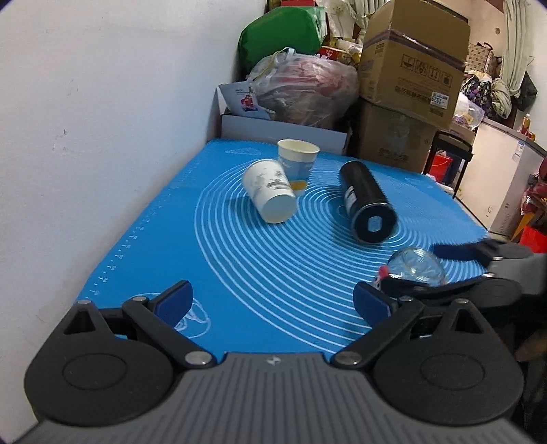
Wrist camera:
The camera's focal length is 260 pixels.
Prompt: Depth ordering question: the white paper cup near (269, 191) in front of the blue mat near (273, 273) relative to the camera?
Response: no

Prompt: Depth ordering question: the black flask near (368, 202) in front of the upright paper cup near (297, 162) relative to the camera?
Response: yes

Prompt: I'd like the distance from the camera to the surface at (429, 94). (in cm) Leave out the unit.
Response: 53.9

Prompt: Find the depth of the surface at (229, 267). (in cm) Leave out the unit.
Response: 26.6

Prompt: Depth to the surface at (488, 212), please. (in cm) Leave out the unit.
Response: 149.9

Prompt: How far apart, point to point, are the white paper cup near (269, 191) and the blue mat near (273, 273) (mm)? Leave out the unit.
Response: 111

